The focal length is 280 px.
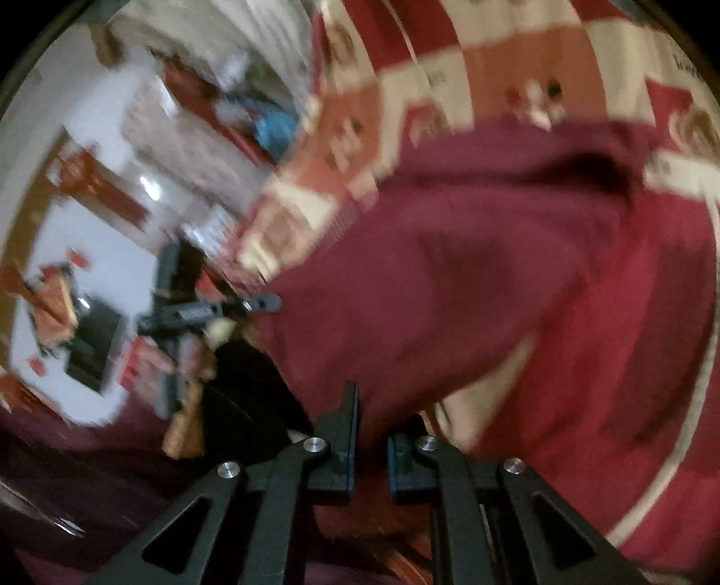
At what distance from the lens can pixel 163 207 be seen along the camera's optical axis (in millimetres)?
1446

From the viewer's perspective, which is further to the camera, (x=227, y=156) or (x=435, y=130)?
(x=227, y=156)

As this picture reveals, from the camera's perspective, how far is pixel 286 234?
619 millimetres

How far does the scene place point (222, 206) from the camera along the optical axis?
4.943 ft

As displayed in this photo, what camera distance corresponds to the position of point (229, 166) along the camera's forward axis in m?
1.285

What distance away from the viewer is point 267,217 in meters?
0.638

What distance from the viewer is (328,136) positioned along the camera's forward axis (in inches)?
25.62

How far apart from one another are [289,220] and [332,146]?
247 mm

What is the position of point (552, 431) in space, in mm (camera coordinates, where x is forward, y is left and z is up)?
(114, -102, -60)

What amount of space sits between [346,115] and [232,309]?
61.7 centimetres

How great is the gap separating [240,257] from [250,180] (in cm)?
99.3

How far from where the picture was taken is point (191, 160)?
125.7cm

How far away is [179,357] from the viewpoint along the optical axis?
23.2 centimetres

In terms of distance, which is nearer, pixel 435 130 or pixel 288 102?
pixel 435 130

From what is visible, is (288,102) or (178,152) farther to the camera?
(178,152)

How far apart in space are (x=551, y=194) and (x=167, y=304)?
15.12 inches

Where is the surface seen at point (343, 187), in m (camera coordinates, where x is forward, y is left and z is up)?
(0.605, 0.045, 0.307)

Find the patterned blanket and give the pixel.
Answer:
(495, 59)
